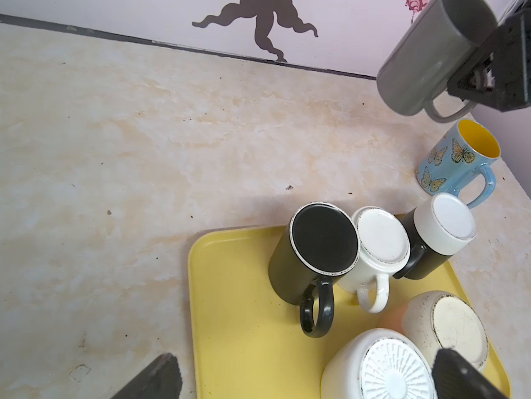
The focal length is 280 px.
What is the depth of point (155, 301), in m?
0.30
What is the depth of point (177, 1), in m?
0.50
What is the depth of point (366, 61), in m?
0.70
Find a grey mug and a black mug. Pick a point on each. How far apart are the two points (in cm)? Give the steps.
Grey mug: pixel (440, 20), depth: about 27.3 cm
Black mug: pixel (316, 253), depth: about 28.2 cm
Offset across the image: about 24.1 cm
Depth offset = 28.2 - 27.3 = 0.9 cm
Straight-line distance = sqrt(offset across the image^2 + depth offset^2) = sqrt(24.1^2 + 0.9^2) = 24.1 cm
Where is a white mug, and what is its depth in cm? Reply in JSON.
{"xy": [381, 230], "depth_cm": 34.4}
